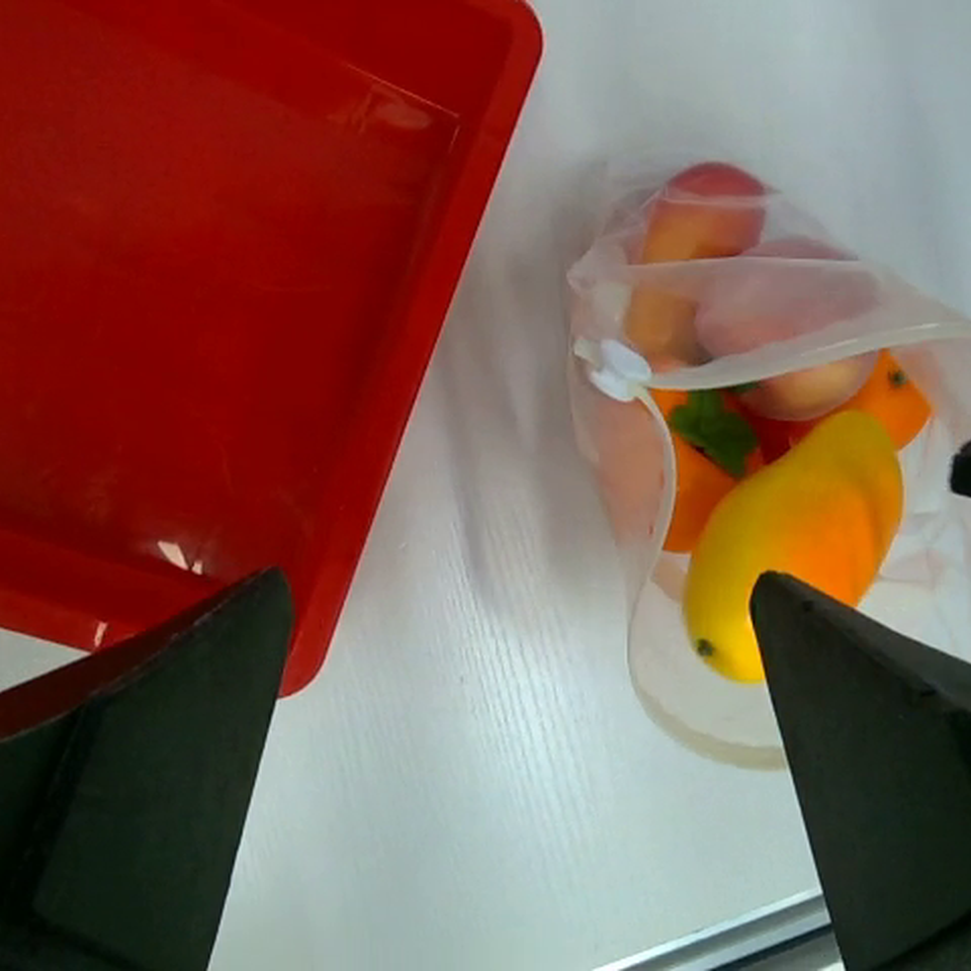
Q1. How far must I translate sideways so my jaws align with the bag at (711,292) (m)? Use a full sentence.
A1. Measured sideways from the fingers, the position of the bag at (711,292) is 0.075 meters to the right.

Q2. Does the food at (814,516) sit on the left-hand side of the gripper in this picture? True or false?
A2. False

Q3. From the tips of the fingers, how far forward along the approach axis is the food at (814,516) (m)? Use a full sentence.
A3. The along-axis distance from the fingertips to the food at (814,516) works out to 0.101 meters.

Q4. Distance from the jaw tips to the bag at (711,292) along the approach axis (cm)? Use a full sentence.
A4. Moving straight along its axis, the tool tip reaches the level of the bag at (711,292) after 20.2 centimeters.

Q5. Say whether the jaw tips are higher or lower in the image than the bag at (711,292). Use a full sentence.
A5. The jaw tips are lower in the image.

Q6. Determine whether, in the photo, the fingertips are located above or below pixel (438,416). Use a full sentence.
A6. In the photo, the fingertips are below pixel (438,416).

